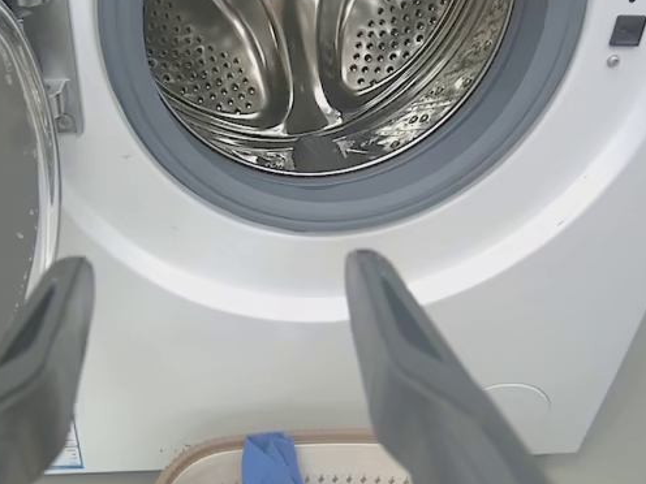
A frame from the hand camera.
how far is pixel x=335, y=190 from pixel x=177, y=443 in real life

roughly 30.4 cm

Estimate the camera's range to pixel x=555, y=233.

roughly 55.4 cm

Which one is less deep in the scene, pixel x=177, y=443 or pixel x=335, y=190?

pixel x=335, y=190

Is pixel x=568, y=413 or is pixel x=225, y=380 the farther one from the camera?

pixel x=568, y=413

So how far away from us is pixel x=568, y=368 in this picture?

roughly 65.2 cm

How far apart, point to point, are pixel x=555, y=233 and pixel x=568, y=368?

roughly 16.9 cm

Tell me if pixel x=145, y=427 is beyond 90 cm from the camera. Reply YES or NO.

NO

